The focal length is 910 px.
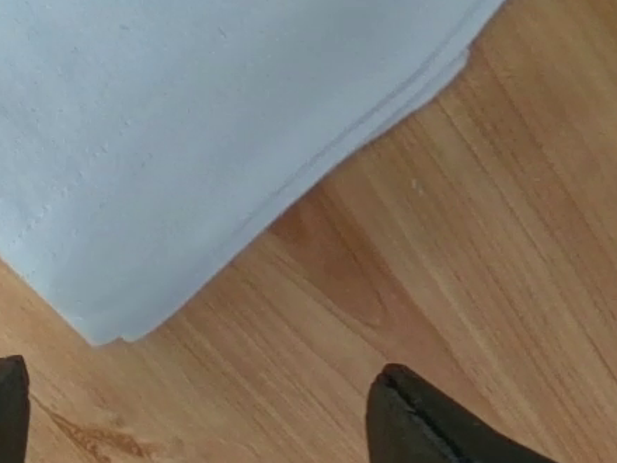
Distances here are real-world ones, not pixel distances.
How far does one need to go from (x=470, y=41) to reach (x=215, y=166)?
0.046 meters

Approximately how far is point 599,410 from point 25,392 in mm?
129

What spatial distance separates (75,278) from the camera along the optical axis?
15.3 cm

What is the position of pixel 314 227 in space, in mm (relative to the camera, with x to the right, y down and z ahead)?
(1, 0, 173)

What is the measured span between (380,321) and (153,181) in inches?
2.37

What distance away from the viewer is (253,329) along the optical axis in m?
0.181

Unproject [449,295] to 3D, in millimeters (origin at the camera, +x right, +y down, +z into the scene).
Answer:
(27, 13, 186)

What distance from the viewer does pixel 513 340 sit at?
0.195 m

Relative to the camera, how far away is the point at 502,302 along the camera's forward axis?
0.621 ft

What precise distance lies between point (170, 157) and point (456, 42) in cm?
5.0

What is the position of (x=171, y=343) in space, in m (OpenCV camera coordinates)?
(-0.028, 0.022, 0.179)

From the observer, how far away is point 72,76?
14.2cm

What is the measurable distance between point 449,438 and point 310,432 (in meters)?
0.092

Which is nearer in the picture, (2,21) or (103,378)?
(2,21)

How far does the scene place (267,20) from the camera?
5.68 inches

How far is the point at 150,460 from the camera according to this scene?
0.627ft

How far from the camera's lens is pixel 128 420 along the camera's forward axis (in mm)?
185

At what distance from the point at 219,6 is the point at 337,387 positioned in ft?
0.283

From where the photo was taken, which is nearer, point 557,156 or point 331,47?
point 331,47

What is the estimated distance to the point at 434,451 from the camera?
0.343 feet
